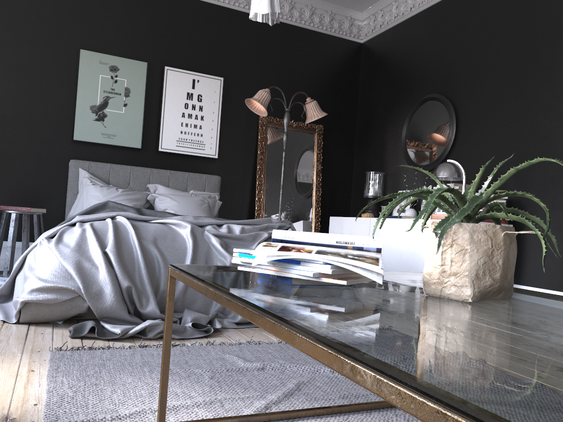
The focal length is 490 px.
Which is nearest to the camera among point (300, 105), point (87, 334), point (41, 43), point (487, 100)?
point (87, 334)

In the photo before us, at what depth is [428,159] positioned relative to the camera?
227 inches

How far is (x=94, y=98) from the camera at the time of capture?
18.7ft

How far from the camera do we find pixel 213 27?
6320 millimetres

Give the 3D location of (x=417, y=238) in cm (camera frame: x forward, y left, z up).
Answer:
(491, -136, -18)

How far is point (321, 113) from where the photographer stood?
6148 millimetres

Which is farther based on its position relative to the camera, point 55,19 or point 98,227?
point 55,19

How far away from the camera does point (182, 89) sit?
20.1 feet

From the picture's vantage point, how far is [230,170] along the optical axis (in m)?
6.46

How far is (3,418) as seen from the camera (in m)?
1.65

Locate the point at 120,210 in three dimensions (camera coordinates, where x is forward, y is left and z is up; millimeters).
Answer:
(3893, 1289, 84)

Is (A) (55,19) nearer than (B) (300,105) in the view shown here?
Yes

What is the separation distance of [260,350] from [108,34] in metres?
4.66

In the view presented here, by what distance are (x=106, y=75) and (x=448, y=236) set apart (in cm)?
545

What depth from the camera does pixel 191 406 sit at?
1.85 metres

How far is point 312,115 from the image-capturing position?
6136mm

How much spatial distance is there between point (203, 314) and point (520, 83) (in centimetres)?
373

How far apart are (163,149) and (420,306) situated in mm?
5384

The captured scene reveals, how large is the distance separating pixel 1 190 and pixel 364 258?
17.4ft

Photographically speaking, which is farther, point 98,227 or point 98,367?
point 98,227

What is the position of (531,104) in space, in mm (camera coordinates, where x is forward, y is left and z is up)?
(4573, -2344, 1095)

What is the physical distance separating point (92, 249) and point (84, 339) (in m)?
0.64

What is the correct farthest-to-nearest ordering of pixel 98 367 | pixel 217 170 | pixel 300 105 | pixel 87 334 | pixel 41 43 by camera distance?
pixel 300 105, pixel 217 170, pixel 41 43, pixel 87 334, pixel 98 367
